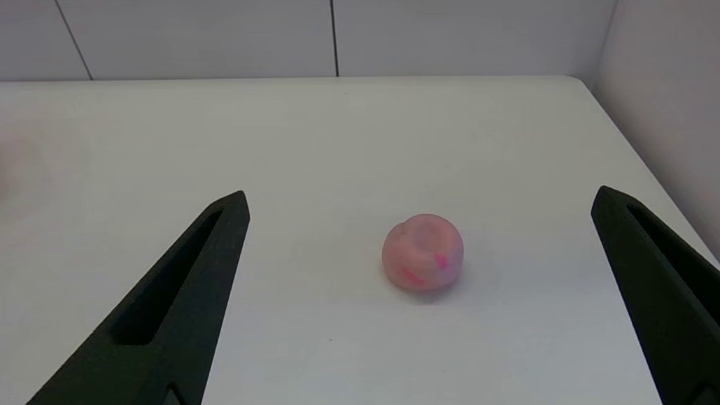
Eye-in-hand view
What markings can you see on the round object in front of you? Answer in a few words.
Bright pink streaks

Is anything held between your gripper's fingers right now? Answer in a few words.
No, nothing is held.

Next: the surface at [357, 361] or the surface at [130, 87], which is closer to the camera?
the surface at [357, 361]

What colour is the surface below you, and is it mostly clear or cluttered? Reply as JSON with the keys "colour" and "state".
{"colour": "white", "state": "mostly clear"}

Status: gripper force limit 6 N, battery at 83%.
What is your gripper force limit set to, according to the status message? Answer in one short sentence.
My gripper force limit is set to 6 N.

Please verify whether the lens is less than 690 mm from the peach located at [422, 251]. Yes or no?
yes

